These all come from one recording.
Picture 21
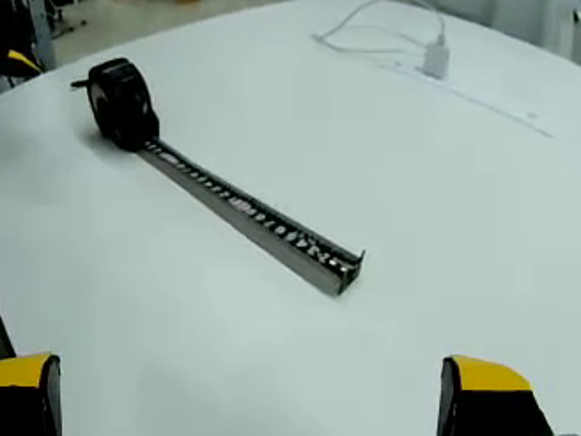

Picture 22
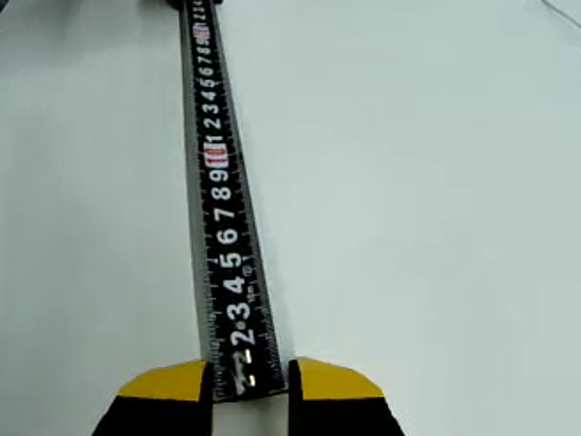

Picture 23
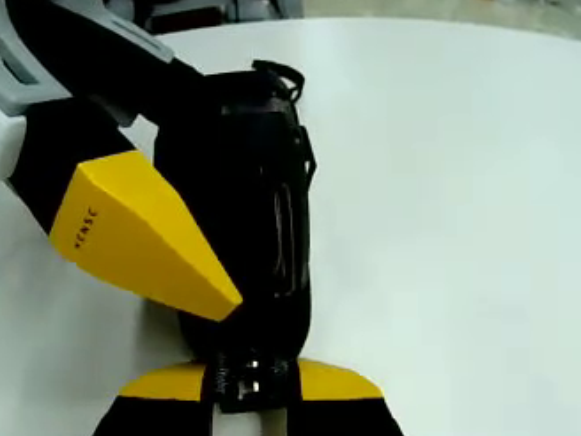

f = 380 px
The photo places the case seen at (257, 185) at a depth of 99mm.
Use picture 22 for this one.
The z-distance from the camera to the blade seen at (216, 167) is 154mm.
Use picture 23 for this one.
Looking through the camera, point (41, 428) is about 104mm away.
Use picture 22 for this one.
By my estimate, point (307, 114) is 186mm from the camera.
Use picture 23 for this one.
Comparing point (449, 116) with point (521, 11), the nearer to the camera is point (449, 116).
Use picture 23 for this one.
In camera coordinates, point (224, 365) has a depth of 117mm.
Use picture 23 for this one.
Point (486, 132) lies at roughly 235mm from the camera.
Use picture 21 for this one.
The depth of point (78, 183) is 298mm.
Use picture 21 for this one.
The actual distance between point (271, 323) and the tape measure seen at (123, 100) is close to 246mm.
